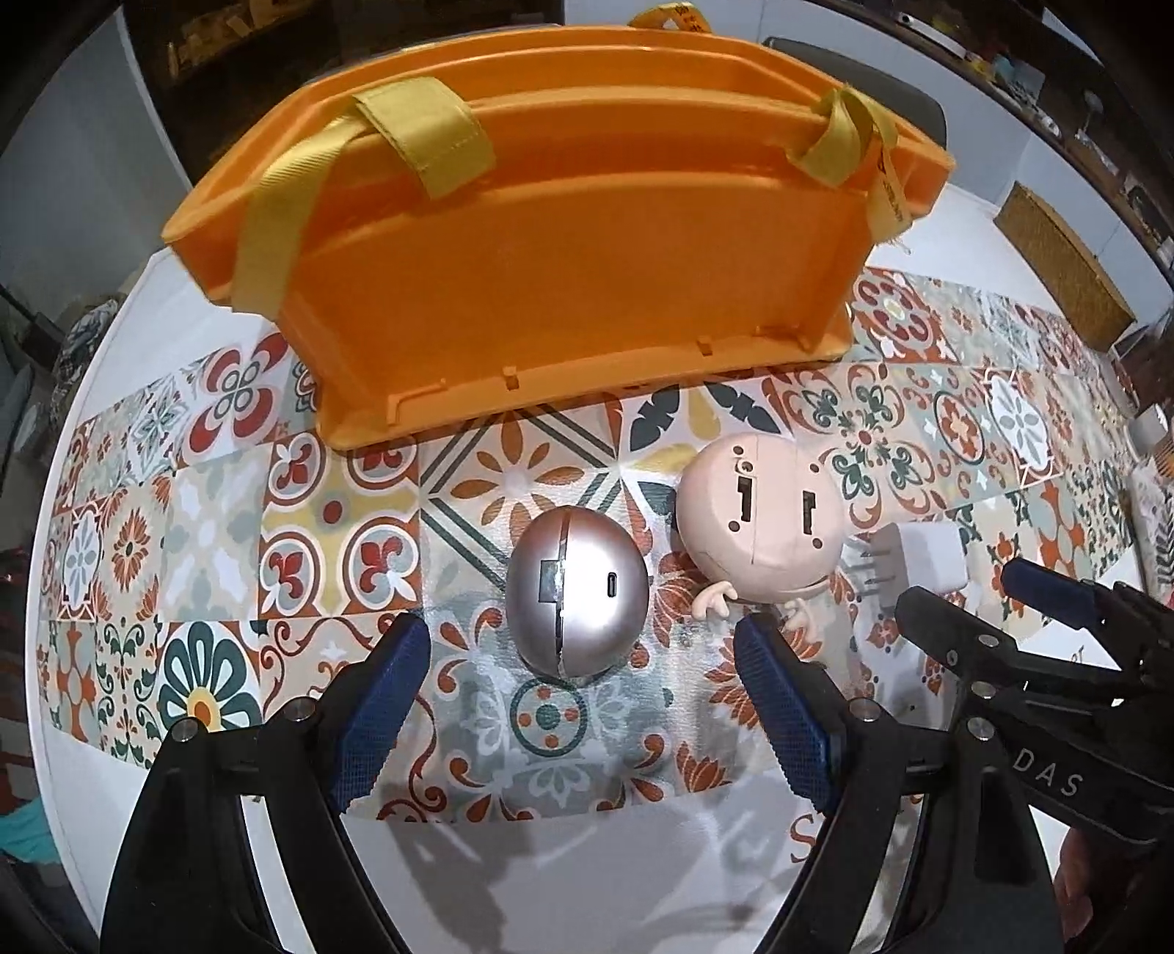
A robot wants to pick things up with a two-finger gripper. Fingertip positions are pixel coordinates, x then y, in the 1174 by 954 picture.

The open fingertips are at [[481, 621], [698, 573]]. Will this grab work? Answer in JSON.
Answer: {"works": false, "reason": "blocked"}

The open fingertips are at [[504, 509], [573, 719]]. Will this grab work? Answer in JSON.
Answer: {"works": true}

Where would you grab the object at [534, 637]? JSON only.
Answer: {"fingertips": [[564, 492], [595, 707]]}

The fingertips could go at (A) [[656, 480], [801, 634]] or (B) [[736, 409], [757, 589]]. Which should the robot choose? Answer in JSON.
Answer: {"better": "A", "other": "finger_hits_object"}

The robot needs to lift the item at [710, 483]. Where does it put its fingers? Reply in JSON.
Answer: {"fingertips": [[679, 459], [812, 620]]}

